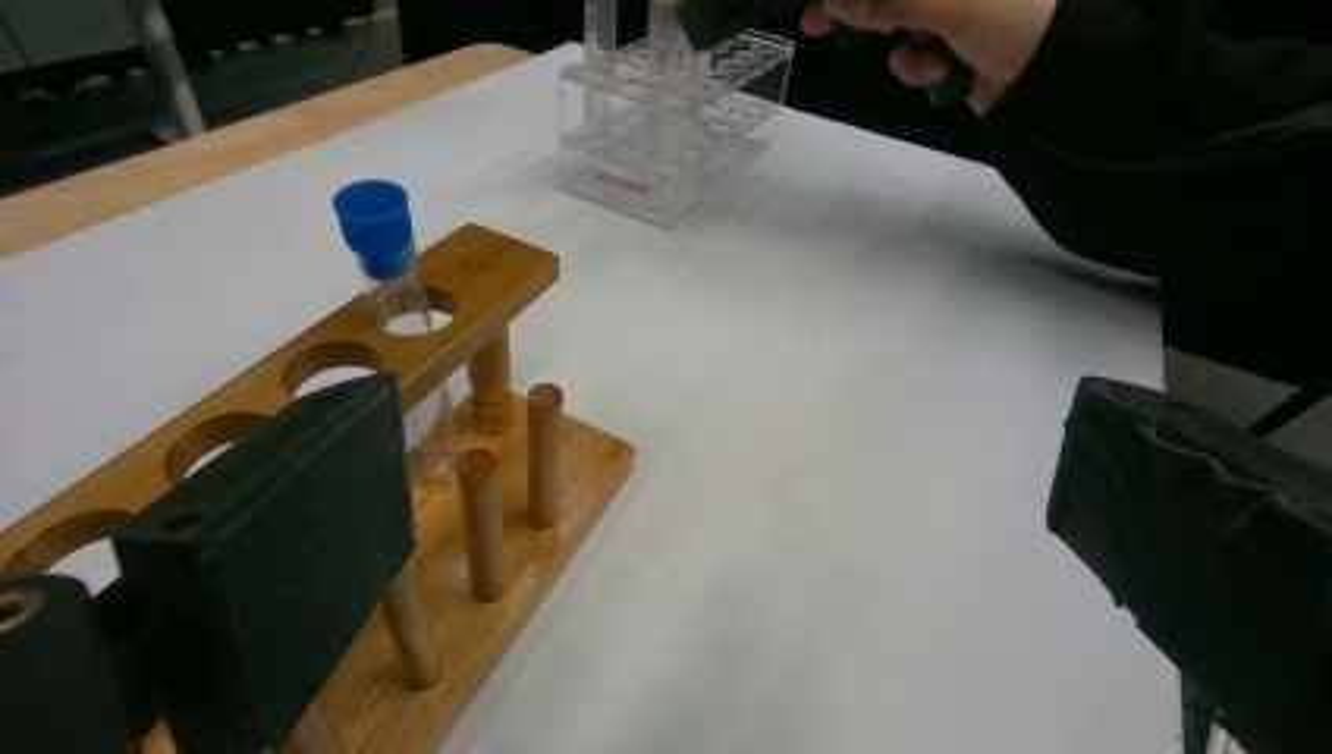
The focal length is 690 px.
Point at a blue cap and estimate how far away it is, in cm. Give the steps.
Location: (372, 212)
Endpoints: (367, 180), (381, 276)
Apparent size = sqrt((381 - 367)^2 + (276 - 180)^2) = 97 px
Real size: about 2.2 cm
Depth = focal length * real size / apparent size = 690 * 2.2 / 97 = 15.6 cm
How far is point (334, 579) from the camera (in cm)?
7.1
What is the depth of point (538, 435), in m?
0.191
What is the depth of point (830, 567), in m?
0.240
